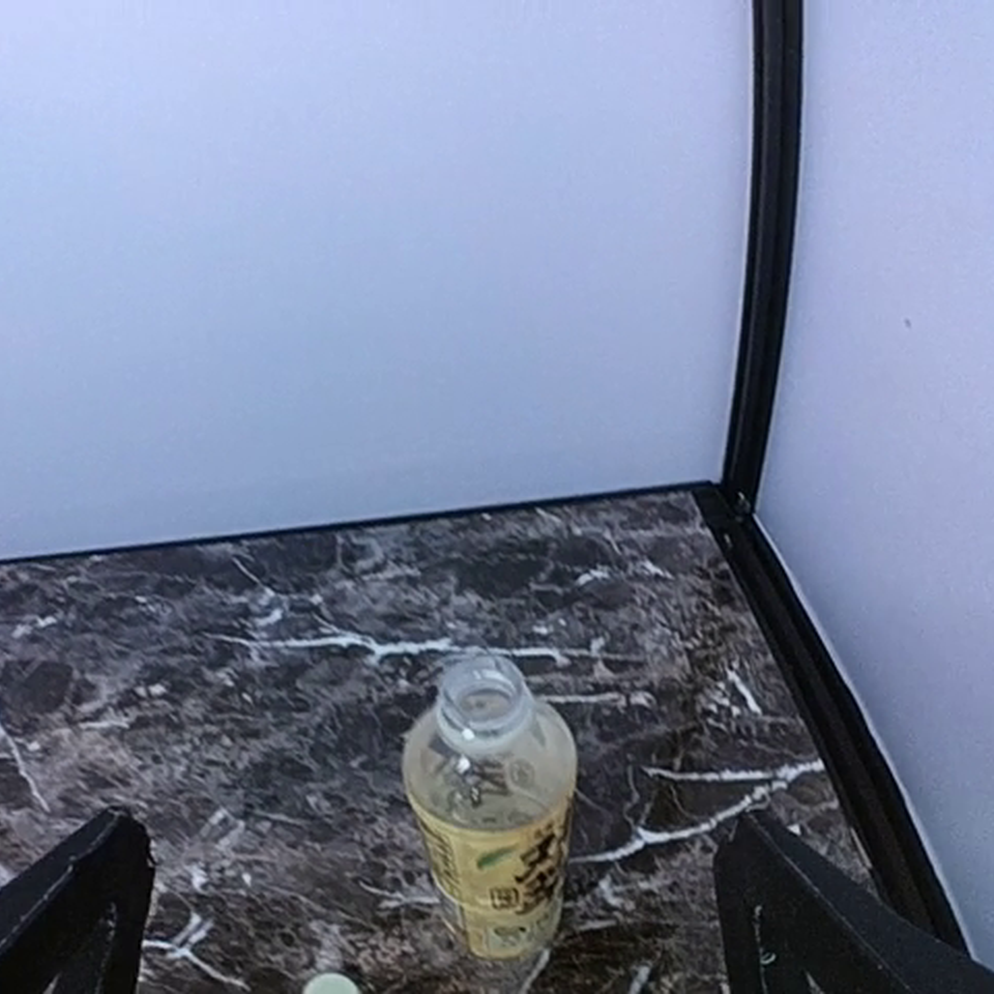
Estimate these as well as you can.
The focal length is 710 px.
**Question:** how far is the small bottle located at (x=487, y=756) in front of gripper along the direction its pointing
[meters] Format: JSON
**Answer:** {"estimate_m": 0.096}

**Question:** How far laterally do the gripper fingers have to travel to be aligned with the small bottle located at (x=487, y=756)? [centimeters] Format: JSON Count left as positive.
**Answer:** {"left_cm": -1.6}

